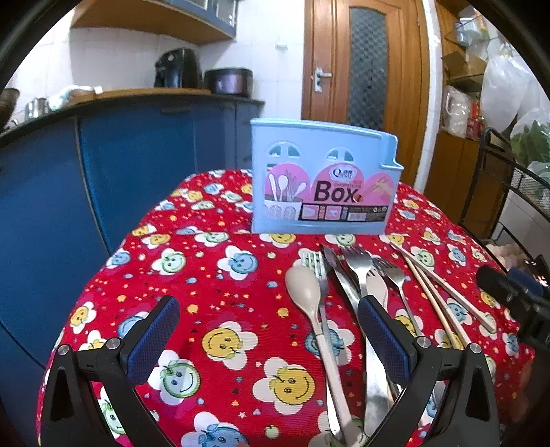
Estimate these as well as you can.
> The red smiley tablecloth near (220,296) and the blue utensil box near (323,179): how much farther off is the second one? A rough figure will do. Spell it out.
Forty-four millimetres
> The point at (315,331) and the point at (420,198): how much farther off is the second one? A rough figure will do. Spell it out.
Two hundred sixty-six millimetres
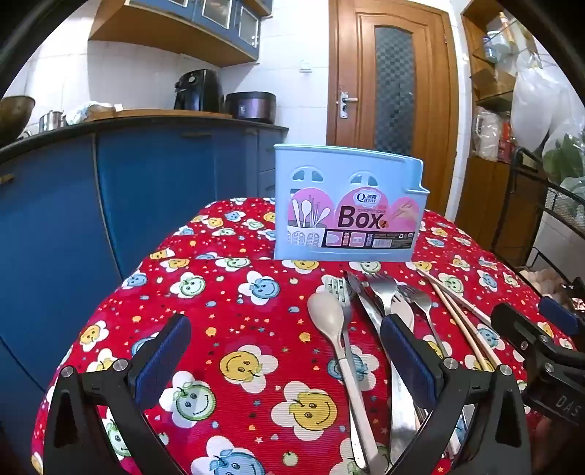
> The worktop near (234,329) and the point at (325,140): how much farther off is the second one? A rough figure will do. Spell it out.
One thousand one hundred fifty-five millimetres
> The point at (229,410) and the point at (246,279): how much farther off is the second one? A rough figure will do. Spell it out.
One hundred fifteen millimetres
